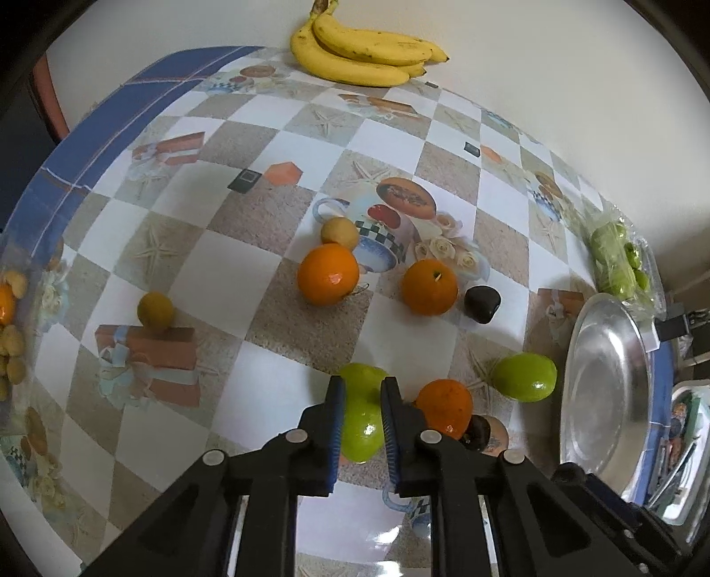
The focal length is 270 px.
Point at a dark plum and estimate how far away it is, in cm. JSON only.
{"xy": [478, 432], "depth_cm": 15.0}
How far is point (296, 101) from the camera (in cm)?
23.1
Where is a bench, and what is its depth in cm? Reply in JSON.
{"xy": [284, 337], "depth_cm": 16.4}
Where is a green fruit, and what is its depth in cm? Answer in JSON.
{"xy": [362, 426], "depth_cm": 12.4}
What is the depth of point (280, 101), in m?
0.227
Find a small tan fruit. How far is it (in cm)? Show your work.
Position in the image: (340, 232)
Edge pixels: (322, 226), (359, 238)
Apparent size = sqrt((359 - 322)^2 + (238 - 226)^2) = 39 px
True size: about 2.6 cm
Depth = focal length * true size / apparent size = 270 * 2.6 / 39 = 18.0 cm
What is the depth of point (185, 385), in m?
0.142
